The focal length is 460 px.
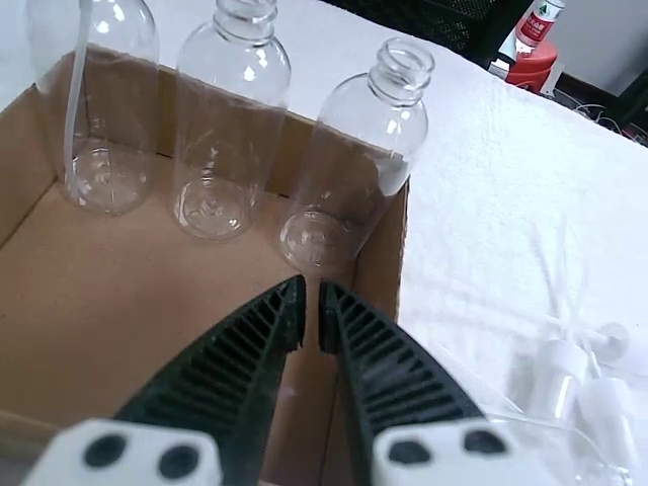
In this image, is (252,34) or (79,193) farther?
(79,193)

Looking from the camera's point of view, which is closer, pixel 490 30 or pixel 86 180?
pixel 86 180

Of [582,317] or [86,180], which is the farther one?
[582,317]

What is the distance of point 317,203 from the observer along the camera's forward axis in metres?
0.20

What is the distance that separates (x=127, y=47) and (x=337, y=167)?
8.6 cm

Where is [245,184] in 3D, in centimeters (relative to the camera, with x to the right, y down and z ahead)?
(-4.0, -2.7, 21.2)

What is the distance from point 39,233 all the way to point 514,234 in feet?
0.93

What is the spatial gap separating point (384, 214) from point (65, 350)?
14.9cm

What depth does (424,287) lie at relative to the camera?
0.863 feet

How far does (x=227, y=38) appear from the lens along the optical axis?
0.518 ft

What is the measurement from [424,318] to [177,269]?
0.13m

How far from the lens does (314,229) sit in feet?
0.70

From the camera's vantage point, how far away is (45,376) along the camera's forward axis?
17.1cm

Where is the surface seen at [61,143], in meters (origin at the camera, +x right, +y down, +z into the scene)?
(-0.112, -0.041, 0.190)

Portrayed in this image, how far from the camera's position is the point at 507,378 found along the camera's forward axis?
243 mm

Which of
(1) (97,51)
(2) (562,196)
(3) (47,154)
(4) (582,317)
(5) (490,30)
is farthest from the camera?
(5) (490,30)

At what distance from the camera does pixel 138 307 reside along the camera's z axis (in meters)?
0.20

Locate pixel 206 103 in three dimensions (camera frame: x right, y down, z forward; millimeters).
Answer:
(-47, -52, 171)

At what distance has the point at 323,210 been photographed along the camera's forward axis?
0.20 metres

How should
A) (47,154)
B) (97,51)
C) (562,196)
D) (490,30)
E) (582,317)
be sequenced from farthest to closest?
1. (490,30)
2. (562,196)
3. (582,317)
4. (47,154)
5. (97,51)

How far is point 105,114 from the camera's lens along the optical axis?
18.1 centimetres

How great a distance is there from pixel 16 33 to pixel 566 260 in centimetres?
38.9
